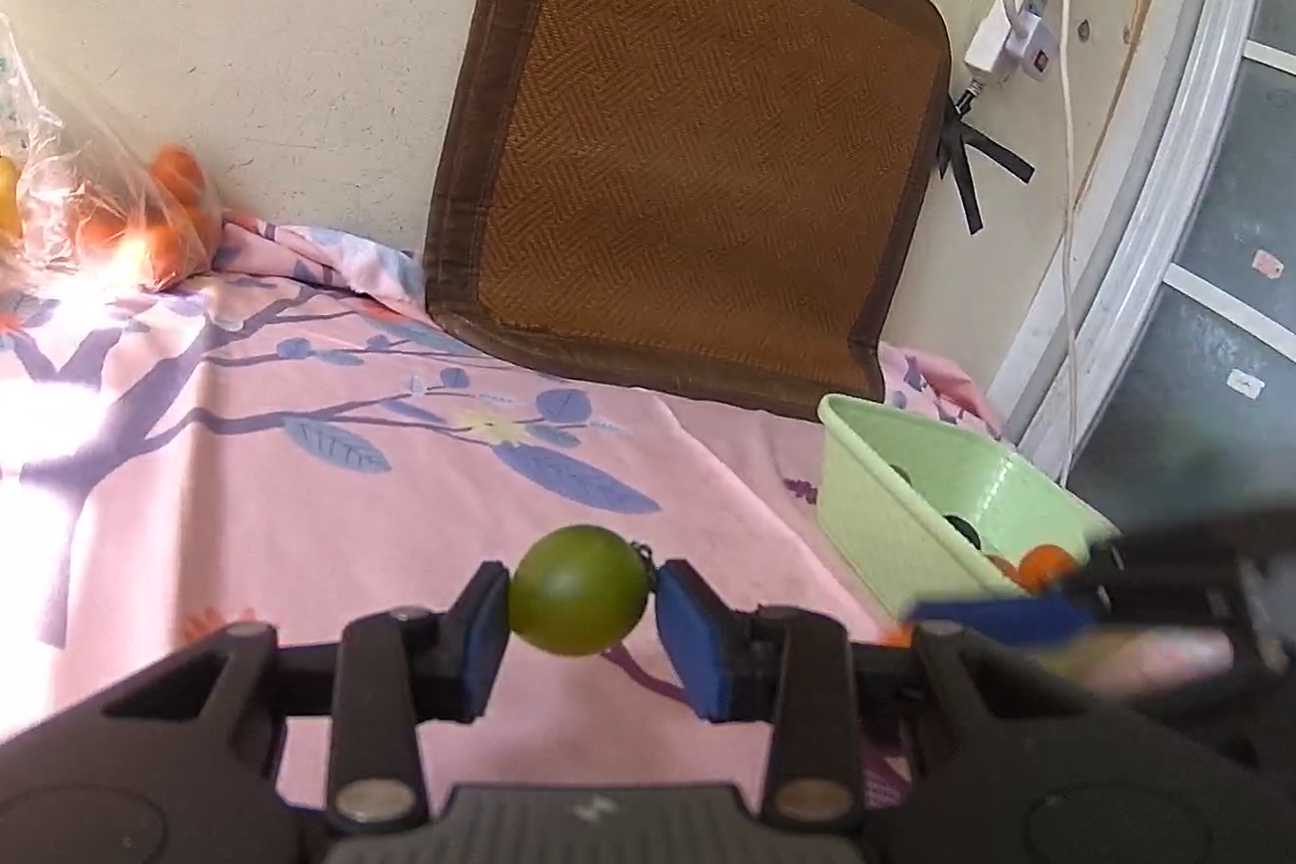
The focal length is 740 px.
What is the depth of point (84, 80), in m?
0.31
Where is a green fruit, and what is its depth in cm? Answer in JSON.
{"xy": [578, 591], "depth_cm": 13.6}
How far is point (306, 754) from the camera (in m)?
0.14
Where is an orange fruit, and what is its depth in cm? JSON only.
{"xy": [175, 169], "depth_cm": 33.6}
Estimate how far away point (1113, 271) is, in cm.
62.8
